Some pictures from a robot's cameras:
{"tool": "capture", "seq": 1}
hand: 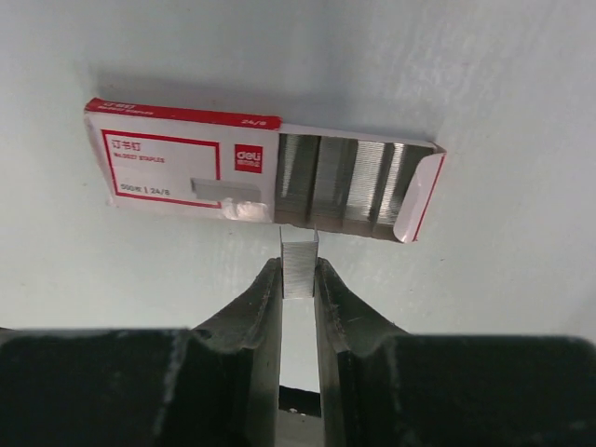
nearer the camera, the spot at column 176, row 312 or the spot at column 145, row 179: The spot at column 145, row 179.
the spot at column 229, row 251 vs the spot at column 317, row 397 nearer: The spot at column 229, row 251.
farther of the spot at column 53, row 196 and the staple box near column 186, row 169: The spot at column 53, row 196.
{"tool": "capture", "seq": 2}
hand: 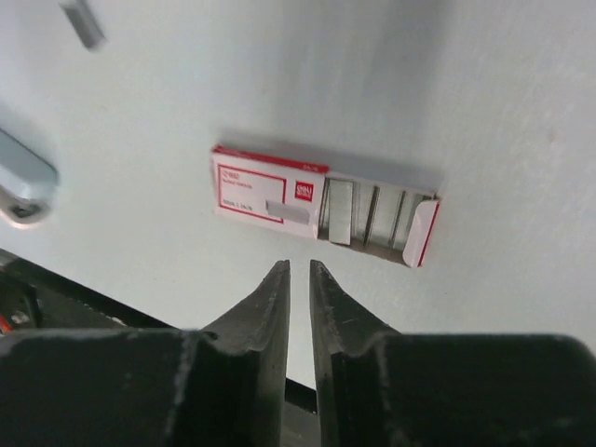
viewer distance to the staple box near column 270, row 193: 19.7 centimeters.
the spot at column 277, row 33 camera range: 17.3 centimeters.
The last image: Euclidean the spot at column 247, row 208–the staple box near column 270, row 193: 1.8 centimeters.
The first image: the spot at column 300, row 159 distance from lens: 12.9 centimeters.
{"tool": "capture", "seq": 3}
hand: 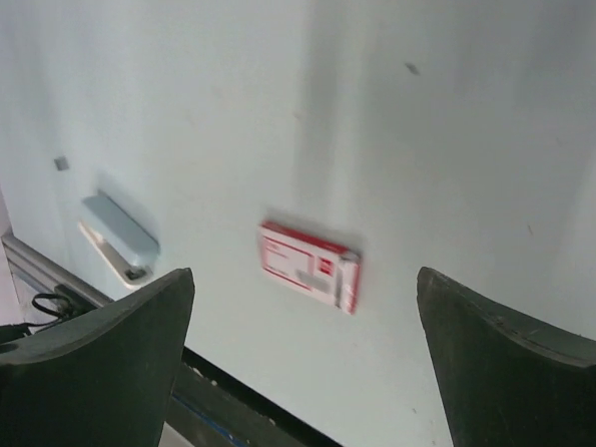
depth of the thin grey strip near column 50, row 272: 59.1 centimeters.
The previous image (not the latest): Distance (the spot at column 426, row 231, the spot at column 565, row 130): 6.9 centimeters.
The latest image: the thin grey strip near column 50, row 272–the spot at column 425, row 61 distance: 61.2 centimeters.
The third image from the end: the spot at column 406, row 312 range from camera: 17.9 centimeters.
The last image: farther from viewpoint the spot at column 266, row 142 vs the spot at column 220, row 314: The spot at column 220, row 314.
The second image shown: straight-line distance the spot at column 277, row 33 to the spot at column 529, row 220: 14.5 centimeters.
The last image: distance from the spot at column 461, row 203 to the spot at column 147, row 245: 29.4 centimeters.
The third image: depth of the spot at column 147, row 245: 37.9 centimeters.
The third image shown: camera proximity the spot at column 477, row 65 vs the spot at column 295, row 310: The spot at column 477, row 65.
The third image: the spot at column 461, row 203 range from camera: 19.2 centimeters.
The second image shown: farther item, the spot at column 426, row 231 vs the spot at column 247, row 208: The spot at column 247, row 208.
